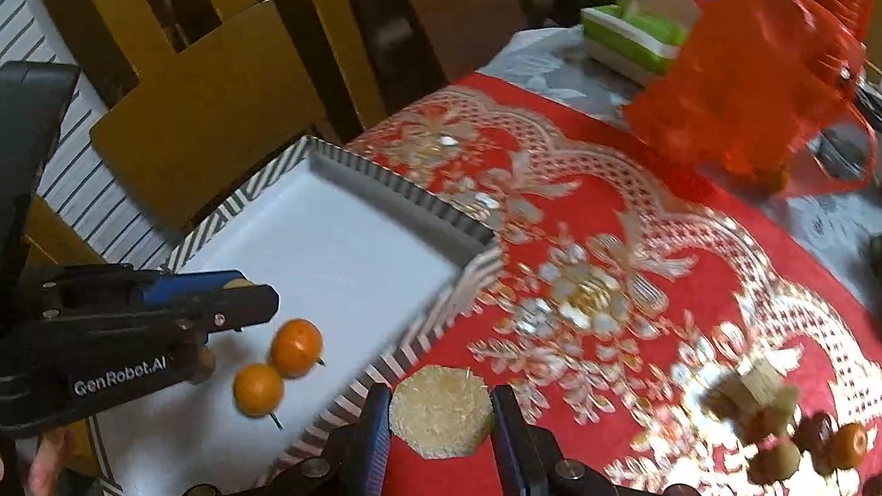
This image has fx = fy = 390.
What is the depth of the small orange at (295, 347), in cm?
23.9
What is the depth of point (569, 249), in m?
0.25
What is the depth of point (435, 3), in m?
0.61
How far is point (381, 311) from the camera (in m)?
0.25
